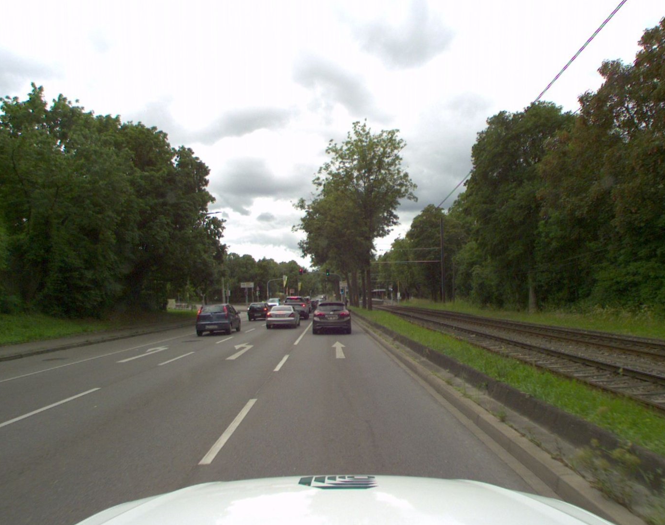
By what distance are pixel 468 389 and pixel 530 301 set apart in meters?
30.3

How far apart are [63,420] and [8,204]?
26544 mm

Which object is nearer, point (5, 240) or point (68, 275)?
point (5, 240)

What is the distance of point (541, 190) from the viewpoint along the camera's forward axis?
96.0 feet

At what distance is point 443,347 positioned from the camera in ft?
36.1

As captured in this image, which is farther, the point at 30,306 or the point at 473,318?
the point at 473,318

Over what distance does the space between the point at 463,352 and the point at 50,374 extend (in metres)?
9.54

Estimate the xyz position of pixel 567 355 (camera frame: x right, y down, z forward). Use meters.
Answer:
(6.17, 2.43, 12.15)

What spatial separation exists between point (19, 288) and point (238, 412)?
23597 mm

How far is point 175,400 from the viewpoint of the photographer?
7211mm

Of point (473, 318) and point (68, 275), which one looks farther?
point (473, 318)

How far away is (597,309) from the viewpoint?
26.1 metres

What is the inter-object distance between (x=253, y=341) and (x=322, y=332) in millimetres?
5445

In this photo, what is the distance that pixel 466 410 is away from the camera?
6.10 m

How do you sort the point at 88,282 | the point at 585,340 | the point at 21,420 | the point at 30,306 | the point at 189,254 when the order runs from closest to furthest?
the point at 21,420 < the point at 585,340 < the point at 30,306 < the point at 88,282 < the point at 189,254

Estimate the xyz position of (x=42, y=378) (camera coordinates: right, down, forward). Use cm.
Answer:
(-637, 253, 1007)

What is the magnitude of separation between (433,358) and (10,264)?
23.3m

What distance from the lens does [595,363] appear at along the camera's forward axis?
35.7ft

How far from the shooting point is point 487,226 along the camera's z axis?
38.4 metres

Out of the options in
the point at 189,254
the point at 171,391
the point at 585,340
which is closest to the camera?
the point at 171,391

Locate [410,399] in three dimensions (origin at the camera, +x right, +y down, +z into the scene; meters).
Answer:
(1.20, 2.08, 7.05)

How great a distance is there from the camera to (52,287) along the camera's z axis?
2515cm

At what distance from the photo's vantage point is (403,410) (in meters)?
6.32
